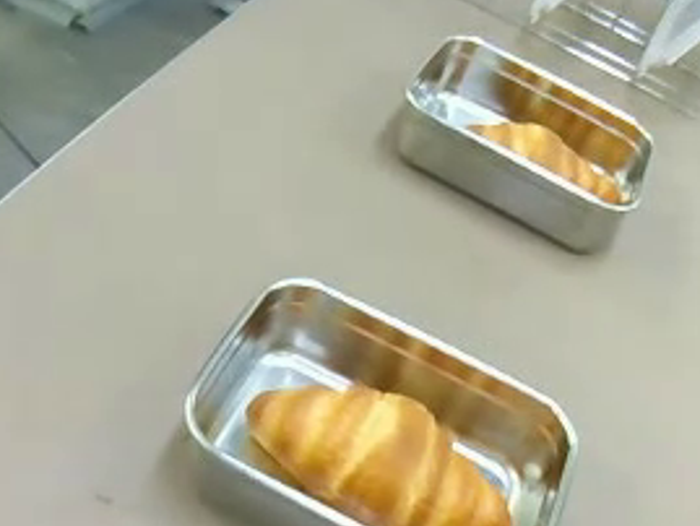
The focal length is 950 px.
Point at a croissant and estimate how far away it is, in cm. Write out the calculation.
Position in the image: (360, 449)
Edge pixels: (259, 396), (508, 521)
Size in pixels = √((508 - 259)² + (521 - 396)²) = 279 px
True size ≈ 14.3 cm
Distance from the camera = focal length × true size / size in pixels = 950 × 14.3 / 279 = 48.7 cm
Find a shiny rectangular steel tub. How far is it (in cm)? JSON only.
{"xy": [303, 332], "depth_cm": 50.5}
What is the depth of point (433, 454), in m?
0.465
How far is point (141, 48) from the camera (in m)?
2.259
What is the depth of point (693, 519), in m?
0.522
